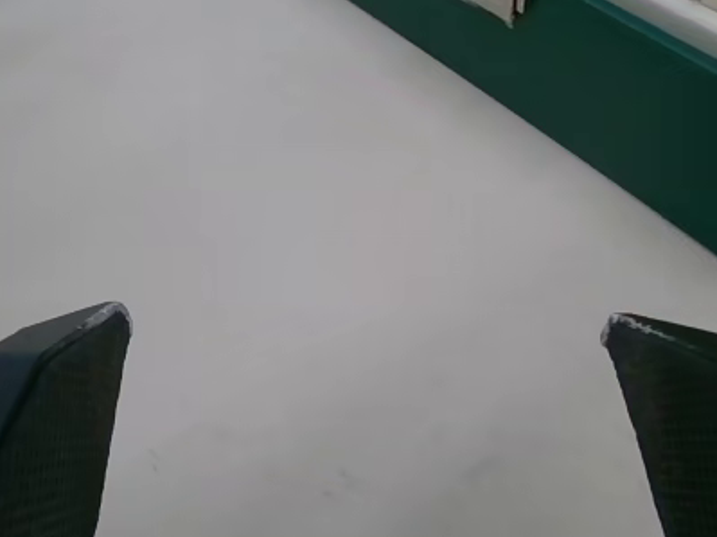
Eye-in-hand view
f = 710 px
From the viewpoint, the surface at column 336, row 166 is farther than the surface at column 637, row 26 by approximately 5.7 cm.
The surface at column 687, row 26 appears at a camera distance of 17.4 cm.
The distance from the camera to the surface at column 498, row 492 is 17.5 cm.
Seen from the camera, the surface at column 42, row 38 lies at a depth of 29.6 cm.
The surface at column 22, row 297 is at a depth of 22.2 cm.
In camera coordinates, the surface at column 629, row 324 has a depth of 9.7 cm.
